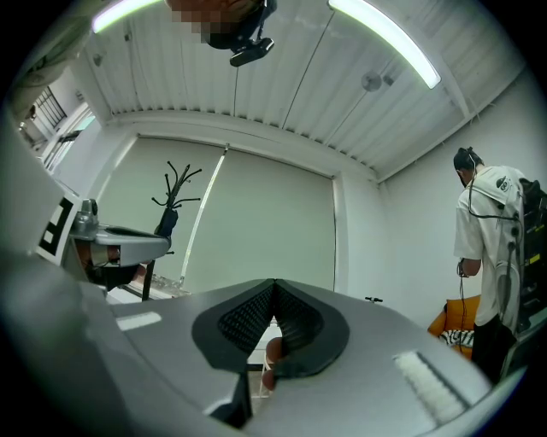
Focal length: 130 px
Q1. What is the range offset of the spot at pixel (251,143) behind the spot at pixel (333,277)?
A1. Depth-wise, the spot at pixel (251,143) exceeds the spot at pixel (333,277) by 0.21m.

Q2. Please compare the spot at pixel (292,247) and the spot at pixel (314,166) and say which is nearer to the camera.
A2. Of the spot at pixel (292,247) and the spot at pixel (314,166), the shallower in depth is the spot at pixel (292,247).

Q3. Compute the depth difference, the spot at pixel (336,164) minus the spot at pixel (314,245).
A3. The difference in camera distance, the spot at pixel (336,164) minus the spot at pixel (314,245), is 0.28m.

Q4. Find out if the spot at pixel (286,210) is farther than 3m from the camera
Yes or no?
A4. No.

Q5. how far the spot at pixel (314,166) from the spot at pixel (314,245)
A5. The vector from the spot at pixel (314,166) to the spot at pixel (314,245) has a length of 1.16m.

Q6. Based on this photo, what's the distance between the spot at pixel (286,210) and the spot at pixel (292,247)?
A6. The Euclidean distance from the spot at pixel (286,210) to the spot at pixel (292,247) measures 0.45m.

